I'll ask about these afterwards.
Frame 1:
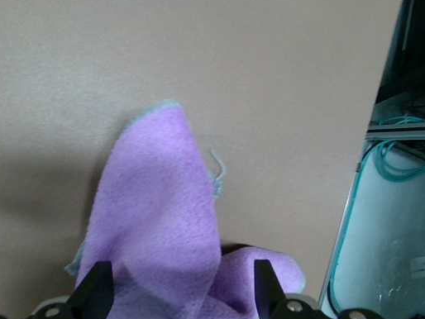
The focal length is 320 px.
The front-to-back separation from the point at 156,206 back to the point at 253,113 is 7 cm.
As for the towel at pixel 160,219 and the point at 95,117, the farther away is the point at 95,117.
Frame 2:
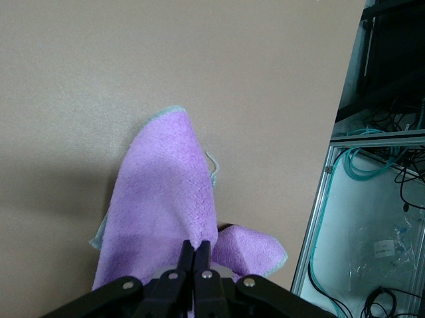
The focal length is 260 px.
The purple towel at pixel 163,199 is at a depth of 17 cm.
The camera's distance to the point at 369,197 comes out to 122 cm.
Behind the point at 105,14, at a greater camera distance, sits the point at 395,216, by 108 cm.
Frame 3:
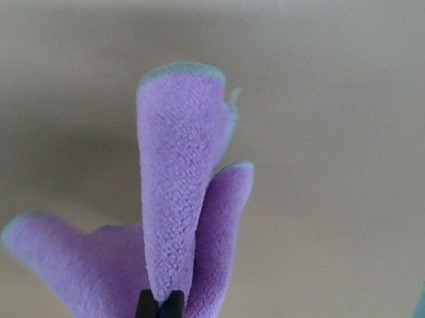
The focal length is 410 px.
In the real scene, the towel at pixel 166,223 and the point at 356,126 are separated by 27 cm, point to point.
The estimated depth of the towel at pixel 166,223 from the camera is 16 cm.
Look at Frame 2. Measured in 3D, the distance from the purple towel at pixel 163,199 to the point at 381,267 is 148 cm.
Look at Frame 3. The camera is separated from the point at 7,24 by 31 cm.
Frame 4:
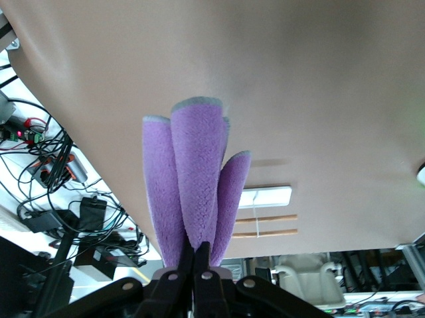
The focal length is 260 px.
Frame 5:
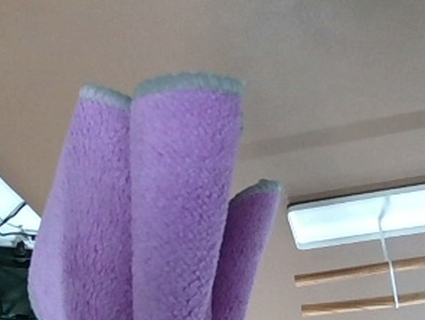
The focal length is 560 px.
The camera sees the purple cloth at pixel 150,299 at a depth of 15 cm.
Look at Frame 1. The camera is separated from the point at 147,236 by 16 cm.
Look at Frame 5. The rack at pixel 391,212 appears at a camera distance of 68 cm.
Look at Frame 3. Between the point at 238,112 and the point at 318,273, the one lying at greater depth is the point at 318,273.
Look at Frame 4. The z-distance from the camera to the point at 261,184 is 73 cm.
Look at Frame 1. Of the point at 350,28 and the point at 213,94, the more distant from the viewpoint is the point at 350,28.
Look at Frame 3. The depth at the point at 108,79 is 34 cm.
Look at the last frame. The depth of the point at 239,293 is 18 cm.
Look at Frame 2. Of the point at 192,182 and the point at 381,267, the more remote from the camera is the point at 381,267.
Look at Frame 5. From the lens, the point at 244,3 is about 48 cm away.
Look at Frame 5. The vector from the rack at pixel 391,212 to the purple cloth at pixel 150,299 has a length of 58 cm.
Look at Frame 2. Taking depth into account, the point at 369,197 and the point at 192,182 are 131 cm apart.
